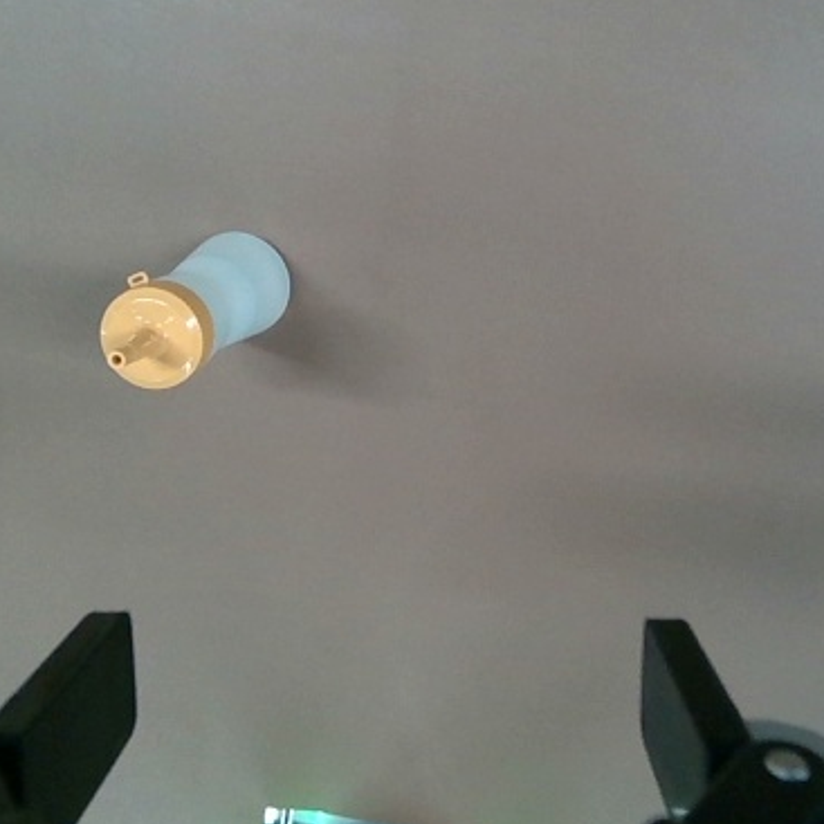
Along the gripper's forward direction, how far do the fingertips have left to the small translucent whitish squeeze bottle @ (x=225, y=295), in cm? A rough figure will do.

33

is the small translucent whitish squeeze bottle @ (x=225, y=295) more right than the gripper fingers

no

